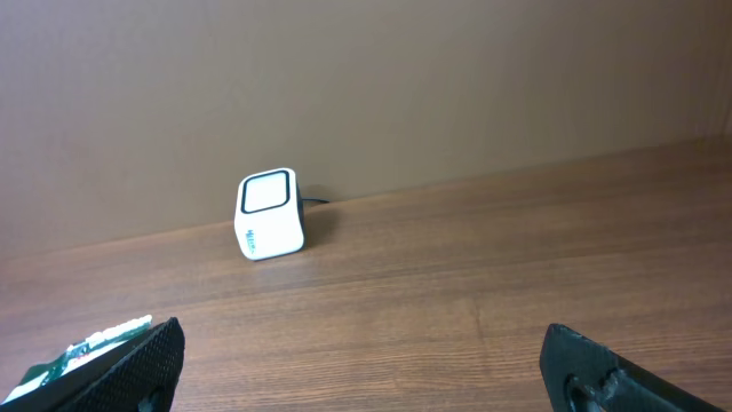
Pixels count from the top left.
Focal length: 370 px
Query: I want to know how far the spot at pixel (493, 271) is from the camera. Report lengths in m.
Result: 0.395
Query: Can you tell if the spot at pixel (378, 381) is closer to the camera than the spot at pixel (232, 87)?
Result: Yes
Query: distance from camera to the spot at pixel (577, 116)? Report lengths in m.
Result: 0.570
Query: What depth would a depth sensor at the camera report for the spot at pixel (707, 235)? Report lengths in m.
Result: 0.376
Query: Give me the depth of the spot at pixel (637, 172). Report lengths in m.
Result: 0.522
